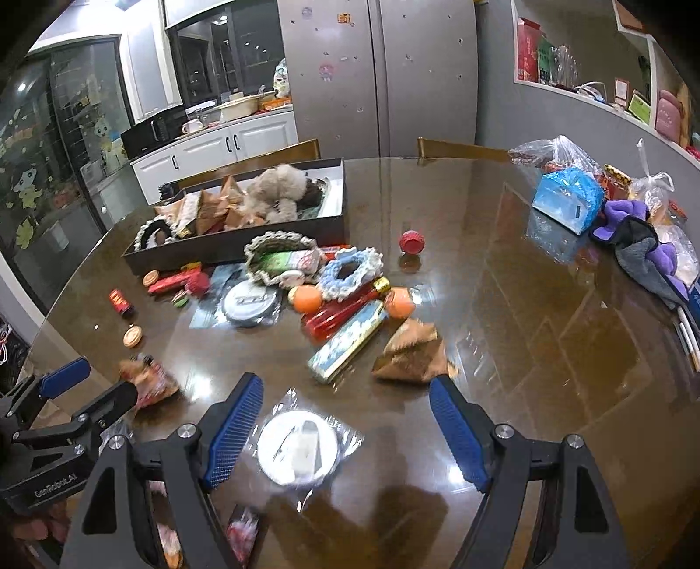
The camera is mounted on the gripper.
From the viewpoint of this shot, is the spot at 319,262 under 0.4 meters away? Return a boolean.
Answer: True
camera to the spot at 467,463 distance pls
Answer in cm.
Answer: Roughly 6.9 centimeters
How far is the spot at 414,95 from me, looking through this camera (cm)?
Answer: Roughly 95.3 centimeters
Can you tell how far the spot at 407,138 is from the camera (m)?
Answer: Roughly 1.121 meters
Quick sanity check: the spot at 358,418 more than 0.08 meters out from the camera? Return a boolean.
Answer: True
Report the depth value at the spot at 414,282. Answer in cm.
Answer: Roughly 25.0 centimeters
